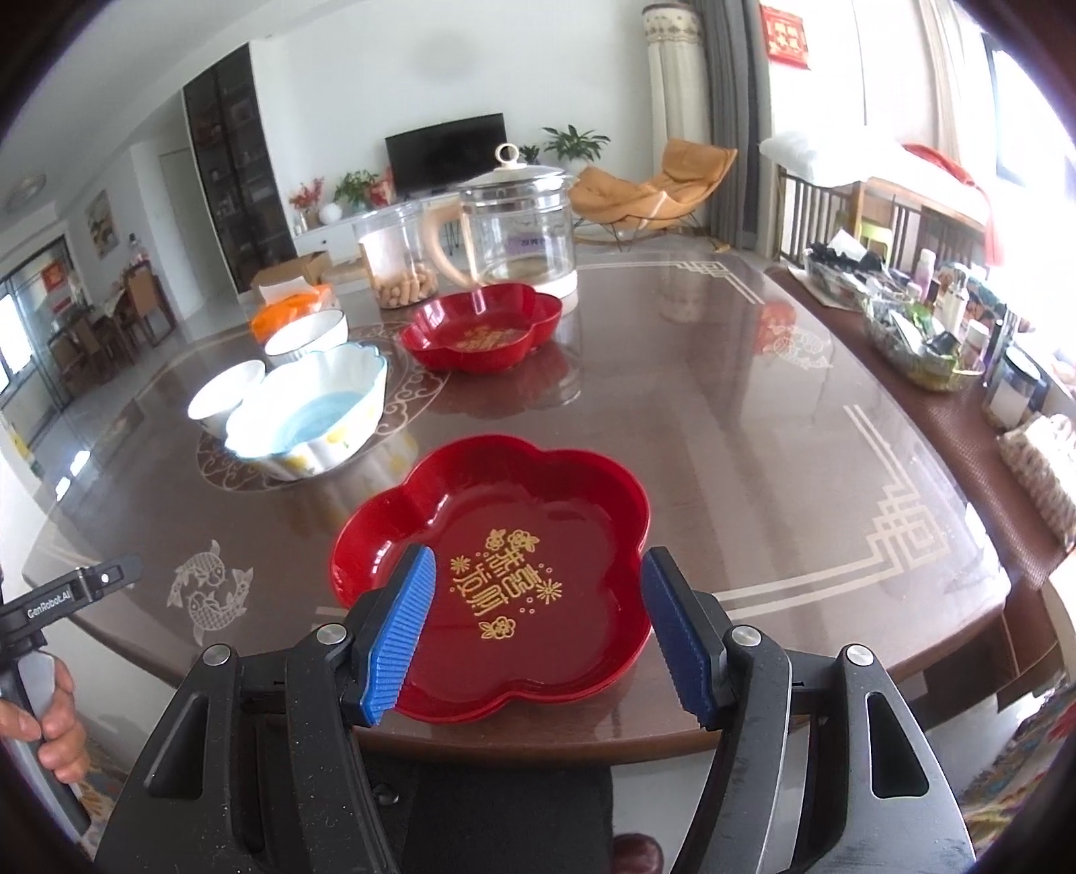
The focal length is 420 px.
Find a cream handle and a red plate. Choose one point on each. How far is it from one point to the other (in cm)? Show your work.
Cream handle: pixel (435, 216), depth ≈ 49.3 cm
Red plate: pixel (483, 329), depth ≈ 48.2 cm
Gap in the image plane ≈ 18.6 cm
Depth gap = 49.3 − 48.2 = 1.1 cm
Distance = √(gap in the image plane² + depth gap²) = √(18.6² + 1.1²) = 18.6 cm
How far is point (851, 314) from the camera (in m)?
0.582
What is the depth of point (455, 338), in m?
0.475
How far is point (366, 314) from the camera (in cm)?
60.2
